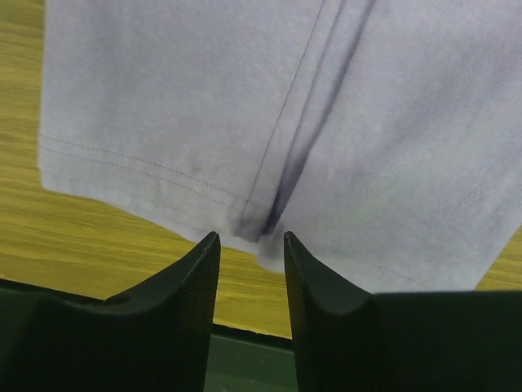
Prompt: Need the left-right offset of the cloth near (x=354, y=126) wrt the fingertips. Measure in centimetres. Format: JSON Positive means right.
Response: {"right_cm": 4.7}

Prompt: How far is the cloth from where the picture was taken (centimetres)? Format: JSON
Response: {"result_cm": 14.4}

